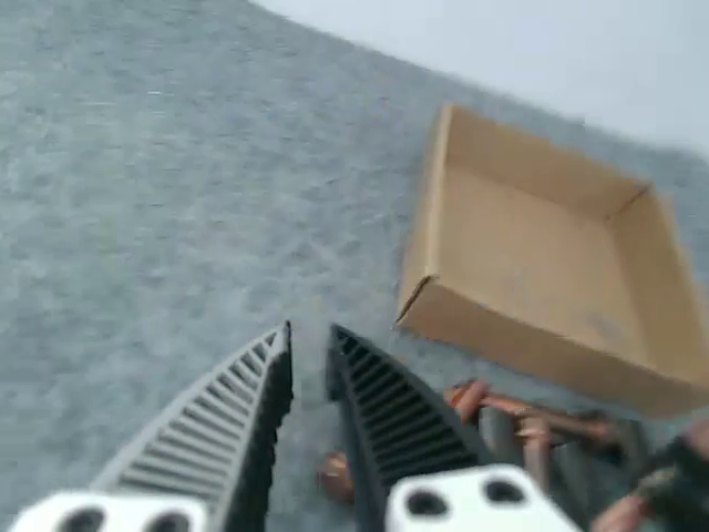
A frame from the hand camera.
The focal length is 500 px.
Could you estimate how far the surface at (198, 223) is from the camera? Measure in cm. ~24.9 cm
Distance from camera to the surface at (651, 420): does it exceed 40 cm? no
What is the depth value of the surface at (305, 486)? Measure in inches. ~7.1 in
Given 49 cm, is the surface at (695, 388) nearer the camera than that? yes
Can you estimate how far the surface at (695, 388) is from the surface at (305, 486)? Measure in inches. ~6.6 in
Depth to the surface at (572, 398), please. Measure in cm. ~23.7 cm
